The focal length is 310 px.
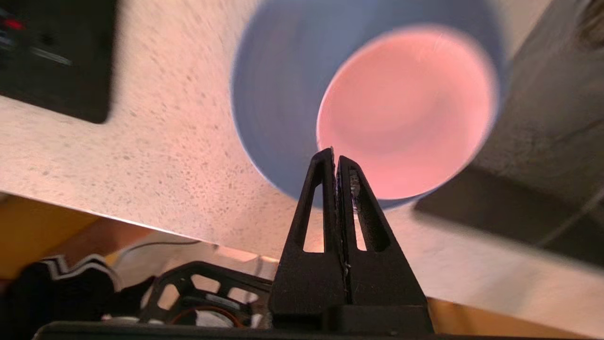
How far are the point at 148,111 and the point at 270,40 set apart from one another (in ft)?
0.40

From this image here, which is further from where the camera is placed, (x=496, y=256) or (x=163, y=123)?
(x=496, y=256)

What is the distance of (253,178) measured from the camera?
296mm

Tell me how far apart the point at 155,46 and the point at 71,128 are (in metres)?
0.11

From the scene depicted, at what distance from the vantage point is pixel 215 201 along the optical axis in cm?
30.7

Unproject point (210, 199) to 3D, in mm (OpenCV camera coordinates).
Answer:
(-91, 25, 305)

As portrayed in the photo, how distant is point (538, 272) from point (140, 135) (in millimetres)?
490

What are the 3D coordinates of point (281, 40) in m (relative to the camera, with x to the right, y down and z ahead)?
(-0.015, -0.095, 0.218)

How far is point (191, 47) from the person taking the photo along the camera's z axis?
0.764 feet

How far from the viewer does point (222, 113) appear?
10.31 inches

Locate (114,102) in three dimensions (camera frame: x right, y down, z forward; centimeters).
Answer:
(-15.5, -5.9, 25.1)

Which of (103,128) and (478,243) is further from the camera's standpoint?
(478,243)

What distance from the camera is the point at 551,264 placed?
388 mm

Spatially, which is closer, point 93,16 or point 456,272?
point 93,16

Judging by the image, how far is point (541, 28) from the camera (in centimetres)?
23.6

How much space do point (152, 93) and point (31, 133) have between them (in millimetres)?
113

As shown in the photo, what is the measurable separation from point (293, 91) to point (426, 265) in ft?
0.88

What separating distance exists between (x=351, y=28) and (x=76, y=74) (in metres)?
0.21

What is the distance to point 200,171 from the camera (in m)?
0.29

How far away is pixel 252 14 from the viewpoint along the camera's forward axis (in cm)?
22.5

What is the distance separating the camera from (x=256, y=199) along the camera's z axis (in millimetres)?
309
